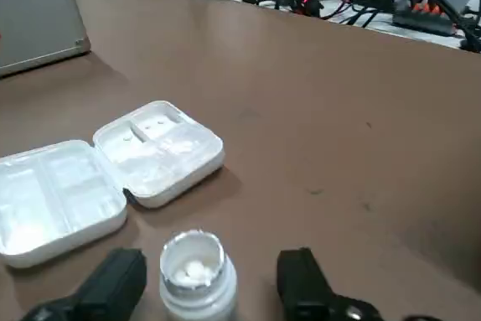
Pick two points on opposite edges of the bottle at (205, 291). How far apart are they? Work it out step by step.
Actual size ≈ 3.0 cm
Edges: (160, 291), (236, 291)
Apparent size = 236 − 160 = 76 px
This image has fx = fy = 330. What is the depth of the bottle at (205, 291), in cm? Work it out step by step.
Distance = focal length × actual size ÷ apparent size = 330 × 3.0 ÷ 76 = 13.0 cm
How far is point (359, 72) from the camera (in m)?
0.38
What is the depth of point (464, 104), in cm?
30.5
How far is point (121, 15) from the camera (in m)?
0.66
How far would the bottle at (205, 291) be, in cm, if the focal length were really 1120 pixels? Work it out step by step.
Distance = focal length × actual size ÷ apparent size = 1120 × 3.0 ÷ 76 = 44.2 cm
